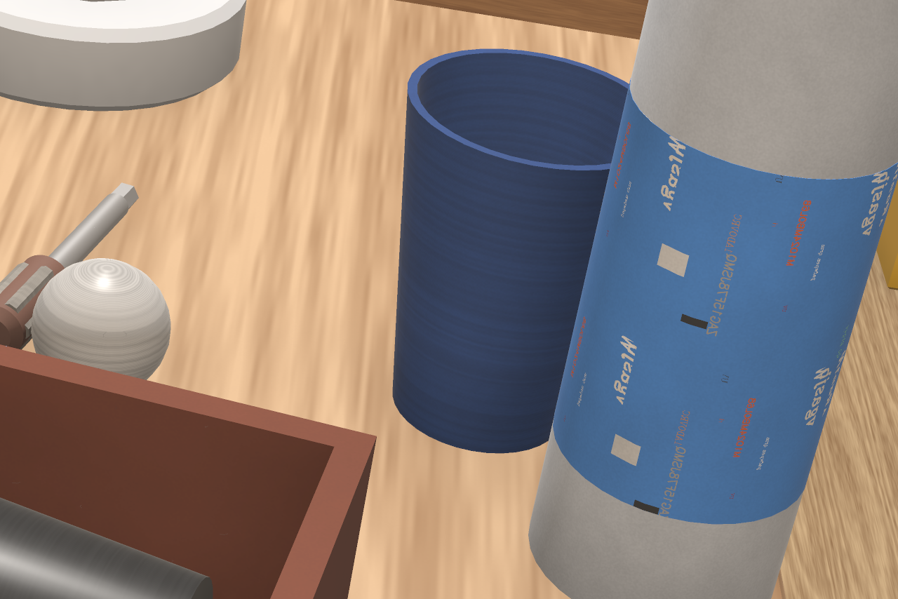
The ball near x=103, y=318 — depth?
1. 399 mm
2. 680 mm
2
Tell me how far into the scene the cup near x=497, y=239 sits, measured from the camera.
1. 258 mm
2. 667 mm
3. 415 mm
2
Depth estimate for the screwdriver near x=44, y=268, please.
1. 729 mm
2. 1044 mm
1
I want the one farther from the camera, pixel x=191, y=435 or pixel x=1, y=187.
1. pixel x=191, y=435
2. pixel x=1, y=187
2
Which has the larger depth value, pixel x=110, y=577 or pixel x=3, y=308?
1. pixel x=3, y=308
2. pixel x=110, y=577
1
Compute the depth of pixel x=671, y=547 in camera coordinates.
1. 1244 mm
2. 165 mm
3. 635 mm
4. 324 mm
3
